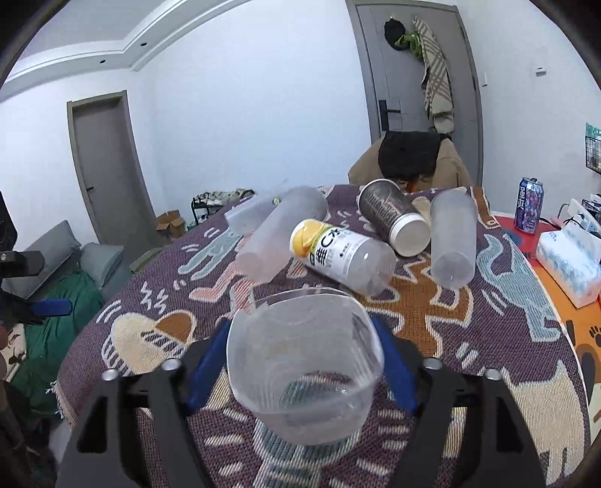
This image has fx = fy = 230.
Prompt: Compare pixel [344, 119] with pixel [256, 327]: which one is closer to the camera?
Response: pixel [256, 327]

Prompt: Is pixel [221, 387] at less than 3 inches from the camera? Yes or no?
Response: no

Prompt: What's the spatial distance between pixel [196, 268] and pixel [170, 216] (inches)? Digits only.
Response: 100.1

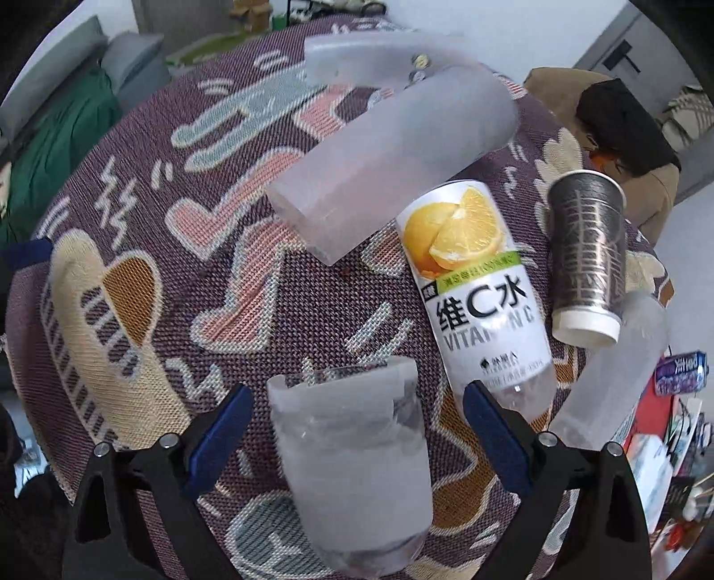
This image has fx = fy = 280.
Prompt: Compare pixel [462, 237] with pixel [394, 321]: which one is closer to the camera?
Response: pixel [462, 237]

Prompt: Is pixel [548, 287] at less than 3.8 inches from the camera? Yes or no?
Response: no

Prompt: What's the spatial distance between pixel [548, 287] and pixel [378, 290] (inches)? Digits only.
Response: 6.2

